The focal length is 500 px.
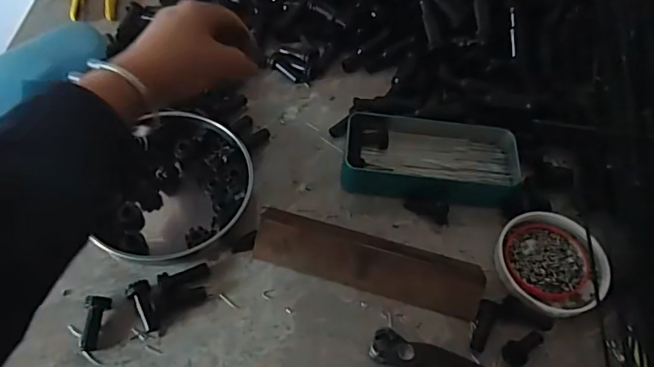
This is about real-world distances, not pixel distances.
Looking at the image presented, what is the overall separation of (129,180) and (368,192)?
0.20 meters

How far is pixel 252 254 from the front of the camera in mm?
411

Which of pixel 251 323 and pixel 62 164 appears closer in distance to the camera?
pixel 62 164

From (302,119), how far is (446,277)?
20.8cm

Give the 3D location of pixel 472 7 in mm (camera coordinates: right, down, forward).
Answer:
(157, -190, 541)

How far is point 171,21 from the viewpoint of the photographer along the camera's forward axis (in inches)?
14.16

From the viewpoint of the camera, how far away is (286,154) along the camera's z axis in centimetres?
47.2

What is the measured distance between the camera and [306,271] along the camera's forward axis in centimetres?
40.7

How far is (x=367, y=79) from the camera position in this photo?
534 mm

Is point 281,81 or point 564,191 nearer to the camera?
point 564,191

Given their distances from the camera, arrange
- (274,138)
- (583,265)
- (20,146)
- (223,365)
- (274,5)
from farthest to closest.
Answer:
(274,5), (274,138), (583,265), (223,365), (20,146)

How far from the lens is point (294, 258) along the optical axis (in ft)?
1.33

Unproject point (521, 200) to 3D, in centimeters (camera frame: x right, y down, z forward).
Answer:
(17.6, 1.6, 45.5)

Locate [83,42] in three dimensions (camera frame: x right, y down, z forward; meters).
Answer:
(-0.248, -0.143, 0.511)

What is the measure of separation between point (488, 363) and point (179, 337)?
230 millimetres

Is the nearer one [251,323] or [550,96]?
[251,323]

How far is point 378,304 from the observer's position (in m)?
0.40

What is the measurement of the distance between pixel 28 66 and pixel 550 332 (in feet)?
1.71

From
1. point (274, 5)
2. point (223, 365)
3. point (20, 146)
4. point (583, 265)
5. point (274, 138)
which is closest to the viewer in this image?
point (20, 146)

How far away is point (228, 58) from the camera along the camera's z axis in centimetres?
40.1

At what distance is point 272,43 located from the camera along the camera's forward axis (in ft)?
1.80

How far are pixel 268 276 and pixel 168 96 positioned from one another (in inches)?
6.22

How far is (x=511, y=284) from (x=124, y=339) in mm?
299
